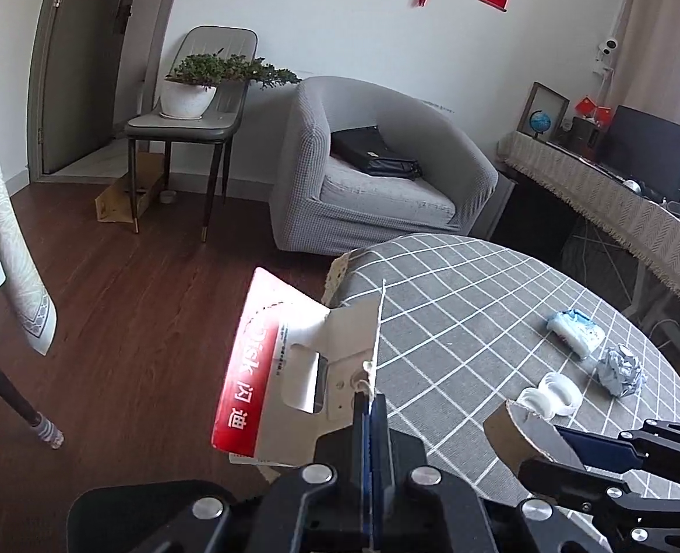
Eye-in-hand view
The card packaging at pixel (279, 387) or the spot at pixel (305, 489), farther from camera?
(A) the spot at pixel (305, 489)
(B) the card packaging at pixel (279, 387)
B
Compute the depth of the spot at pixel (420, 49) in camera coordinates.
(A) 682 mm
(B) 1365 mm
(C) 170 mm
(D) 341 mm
B
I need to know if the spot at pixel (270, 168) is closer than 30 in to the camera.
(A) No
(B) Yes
A
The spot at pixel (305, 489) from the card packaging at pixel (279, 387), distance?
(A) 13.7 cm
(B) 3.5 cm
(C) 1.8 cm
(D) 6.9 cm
D
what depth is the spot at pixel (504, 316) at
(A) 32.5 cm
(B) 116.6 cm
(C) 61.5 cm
A
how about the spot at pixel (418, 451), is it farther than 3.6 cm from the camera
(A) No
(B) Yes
B
